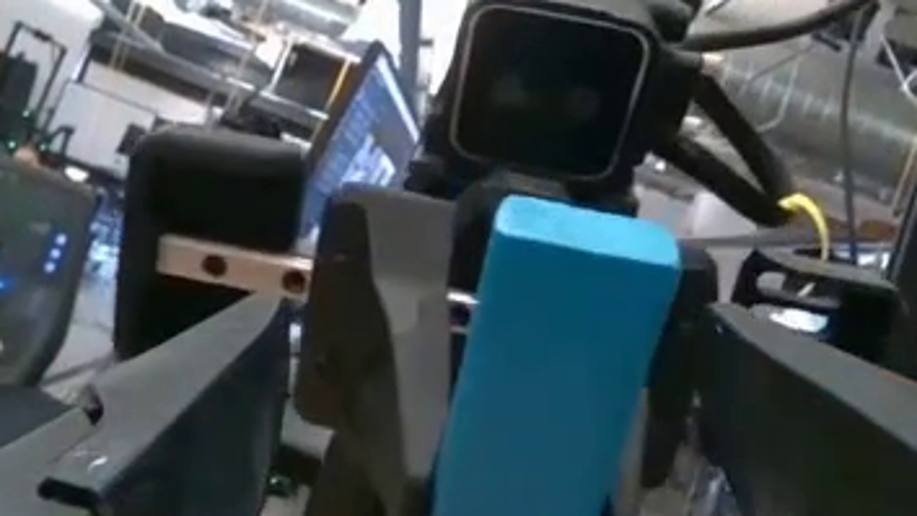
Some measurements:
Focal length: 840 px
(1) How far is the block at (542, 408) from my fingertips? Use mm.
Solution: 14 millimetres
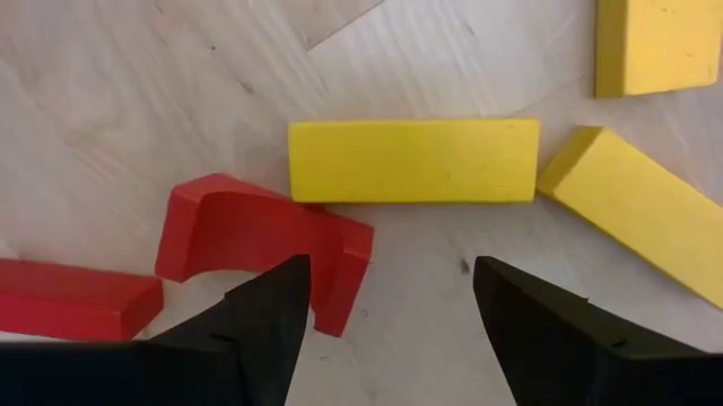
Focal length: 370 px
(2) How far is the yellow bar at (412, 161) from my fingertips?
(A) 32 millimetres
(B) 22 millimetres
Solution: A
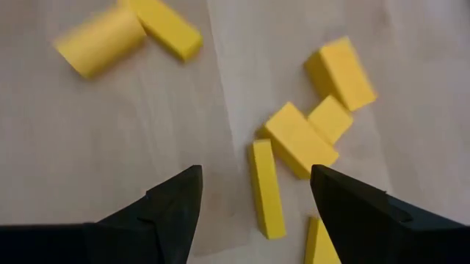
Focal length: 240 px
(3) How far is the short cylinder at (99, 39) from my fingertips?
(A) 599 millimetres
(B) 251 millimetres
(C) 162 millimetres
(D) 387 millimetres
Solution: C
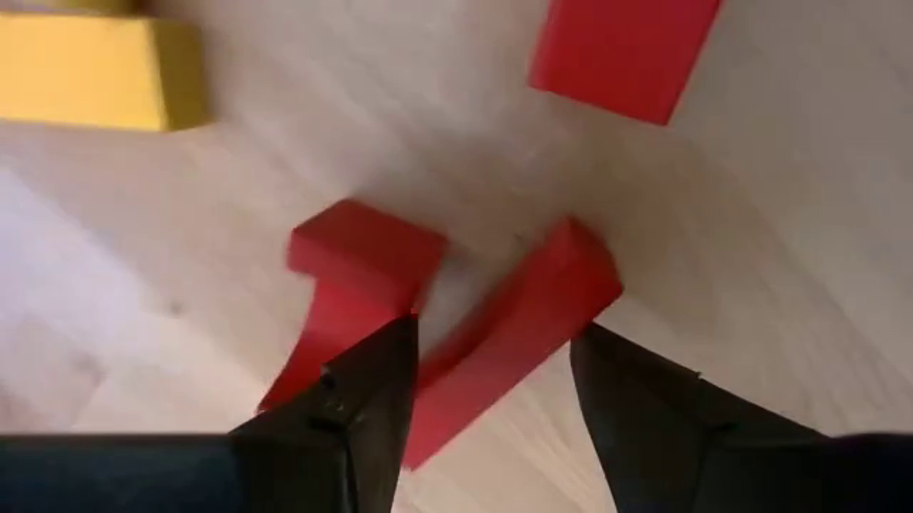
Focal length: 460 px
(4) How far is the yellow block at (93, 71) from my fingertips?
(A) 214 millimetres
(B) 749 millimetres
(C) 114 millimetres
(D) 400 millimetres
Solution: C
